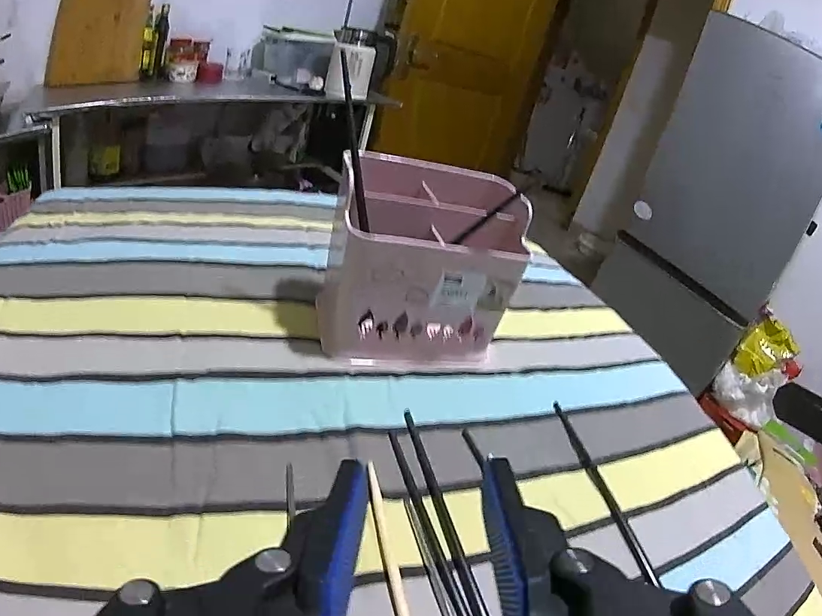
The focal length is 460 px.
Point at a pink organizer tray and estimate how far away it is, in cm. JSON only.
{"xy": [400, 295], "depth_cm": 33.7}
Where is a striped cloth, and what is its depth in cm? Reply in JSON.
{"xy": [108, 401], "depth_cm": 25.6}
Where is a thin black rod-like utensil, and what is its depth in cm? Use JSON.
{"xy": [576, 441], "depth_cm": 35.2}
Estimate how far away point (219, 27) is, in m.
1.20
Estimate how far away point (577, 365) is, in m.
0.43
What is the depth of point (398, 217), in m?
0.34
